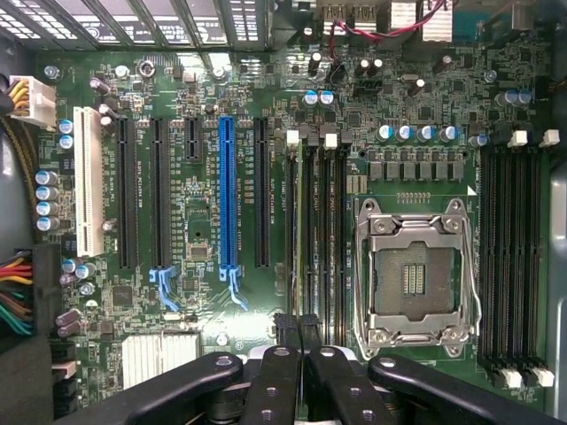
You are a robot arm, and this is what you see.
Q: In the actual world, pixel (385, 68) is how far from pixel (522, 367)? Use centimetres. Just the number.
A: 20.7
Q: Say the depth of pixel (453, 175). Use centimetres. Just the number.
A: 21.7
Q: Distance of pixel (143, 81) from the lens? Use centimetres. Just the number.
A: 21.3
Q: Depth to pixel (522, 367), please. Use centimetres. Just the number.
A: 21.7
